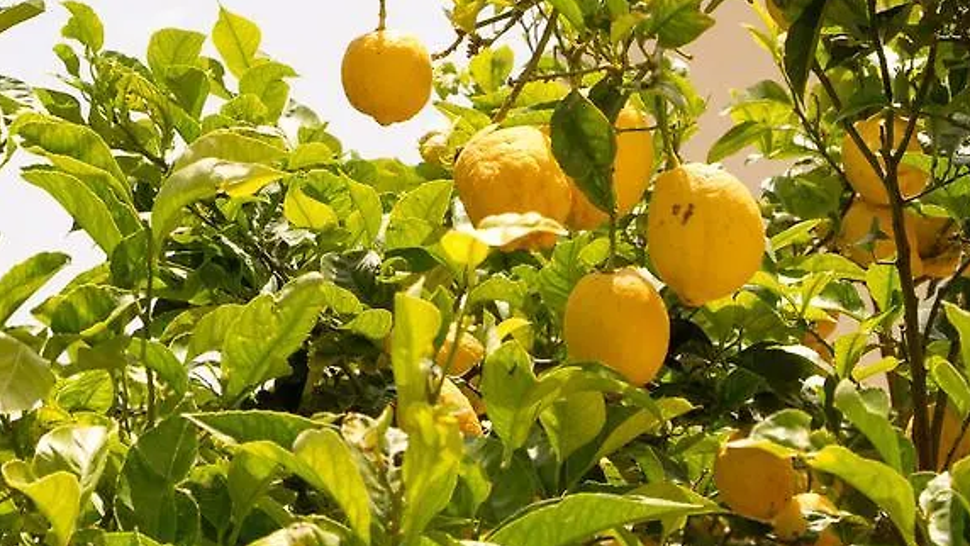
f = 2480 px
Q: How far does the camera sit from the leaf at (582,519)?
Options: 1.78 metres | 1.25 metres
A: 1.25 metres
Q: Guess how far the ripe lemon at (704,233) is from the lens.
Options: 2.06 metres | 1.03 metres | 2.91 metres | 1.46 metres
A: 1.46 metres
Q: Estimate the distance that separates the ripe lemon at (704,233) and the leaf at (582,519).
Options: 0.53 metres | 0.74 metres | 0.38 metres | 0.27 metres
A: 0.27 metres
Q: Guess how far the point at (536,189) is from the lens.
Options: 0.36 metres | 0.72 metres | 1.46 metres | 2.95 metres
A: 1.46 metres
Q: Depth estimate for the point at (68,292), please.
Options: 2.19 metres | 0.74 metres | 1.07 metres | 1.53 metres
A: 1.53 metres
Q: Can you estimate how far the point at (68,292) is from the point at (536,189)?
Options: 0.30 metres | 0.59 metres | 0.21 metres | 0.42 metres
A: 0.30 metres
